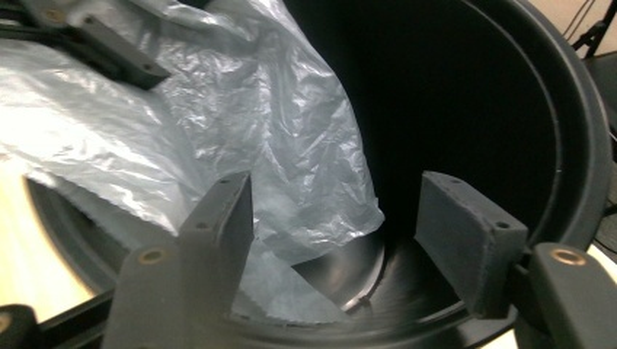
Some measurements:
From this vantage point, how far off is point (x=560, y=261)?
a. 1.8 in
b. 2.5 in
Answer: b. 2.5 in
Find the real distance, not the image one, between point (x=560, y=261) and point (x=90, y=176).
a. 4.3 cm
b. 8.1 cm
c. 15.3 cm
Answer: c. 15.3 cm
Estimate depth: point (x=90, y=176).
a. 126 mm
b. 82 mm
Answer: a. 126 mm
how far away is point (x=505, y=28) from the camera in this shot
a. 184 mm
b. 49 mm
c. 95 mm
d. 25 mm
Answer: a. 184 mm
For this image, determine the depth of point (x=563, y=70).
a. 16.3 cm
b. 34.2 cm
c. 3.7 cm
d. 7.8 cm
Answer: a. 16.3 cm
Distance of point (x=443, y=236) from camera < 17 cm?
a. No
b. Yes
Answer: b. Yes
